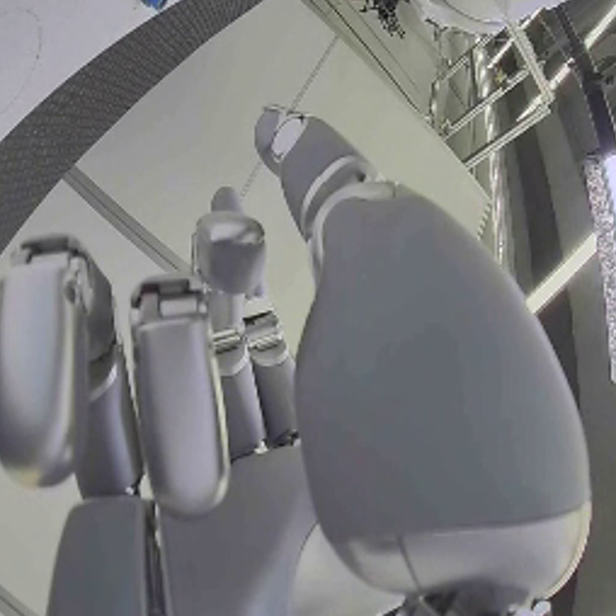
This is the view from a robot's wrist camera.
1. Quick one: depth of the spot at x=580, y=212? No need to be exact. Answer in a sentence.
The distance from the camera to the spot at x=580, y=212 is 194cm.
2. Between the spot at x=61, y=40 and the spot at x=377, y=98, which is at greater depth? Answer in a sentence.
In this photo, of the spot at x=61, y=40 and the spot at x=377, y=98, the more distant one is the spot at x=377, y=98.
3. How far off is the spot at x=292, y=56 from whoever took this picture? No need to be exact. Answer in a sentence.
Along the camera's viewing axis, the spot at x=292, y=56 is 118cm out.
4. Can you tell how far the spot at x=200, y=103 is from the camera? No need to be exact. Answer in a sentence.
From the lens, the spot at x=200, y=103 is about 100cm away.
5. How far does the spot at x=195, y=78 lie from the point of view of this shot? No need to be exact. Answer in a sentence.
Seen from the camera, the spot at x=195, y=78 lies at a depth of 98cm.
6. From this vantage point, how far off is the spot at x=544, y=270? No need to be exact. Answer in a sentence.
The image puts the spot at x=544, y=270 at a depth of 212cm.
7. how far is it the spot at x=61, y=40 to the spot at x=200, y=103
No need to be exact. Answer in a sentence.
Taking depth into account, the spot at x=61, y=40 and the spot at x=200, y=103 are 95cm apart.
